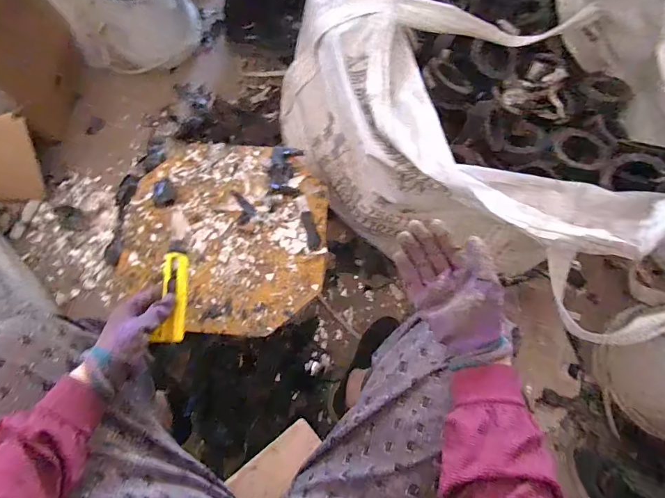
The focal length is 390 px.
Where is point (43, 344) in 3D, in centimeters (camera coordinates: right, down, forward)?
(-35.4, 11.7, 46.5)

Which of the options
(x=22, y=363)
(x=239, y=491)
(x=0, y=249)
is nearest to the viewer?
(x=22, y=363)

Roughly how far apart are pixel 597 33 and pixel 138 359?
1.235 metres

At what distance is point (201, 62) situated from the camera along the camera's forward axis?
1.141 m

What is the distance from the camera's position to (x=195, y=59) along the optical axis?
1.150m

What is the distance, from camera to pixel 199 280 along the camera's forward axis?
67.8 centimetres

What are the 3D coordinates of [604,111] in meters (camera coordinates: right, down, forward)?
(0.659, -0.338, 0.981)

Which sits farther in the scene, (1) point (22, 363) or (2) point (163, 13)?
(2) point (163, 13)

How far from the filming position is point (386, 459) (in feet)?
1.567

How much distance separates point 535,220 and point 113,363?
2.033 ft

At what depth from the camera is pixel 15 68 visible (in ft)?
3.072

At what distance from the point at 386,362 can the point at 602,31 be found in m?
1.014

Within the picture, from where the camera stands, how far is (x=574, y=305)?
0.979 meters

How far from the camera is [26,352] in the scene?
0.452 metres

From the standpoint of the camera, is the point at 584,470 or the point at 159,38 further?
the point at 159,38

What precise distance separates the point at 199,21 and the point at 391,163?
2.861 ft

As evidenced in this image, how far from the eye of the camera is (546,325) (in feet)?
3.008

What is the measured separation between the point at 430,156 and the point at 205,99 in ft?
2.451

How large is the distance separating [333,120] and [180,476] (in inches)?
26.28

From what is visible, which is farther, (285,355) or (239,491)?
(285,355)

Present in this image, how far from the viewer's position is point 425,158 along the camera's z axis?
2.205ft

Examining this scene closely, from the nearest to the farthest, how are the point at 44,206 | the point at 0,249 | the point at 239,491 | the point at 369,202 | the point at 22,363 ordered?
the point at 22,363
the point at 239,491
the point at 369,202
the point at 0,249
the point at 44,206

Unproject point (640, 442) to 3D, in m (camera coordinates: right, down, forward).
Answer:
(0.634, 0.398, 0.874)
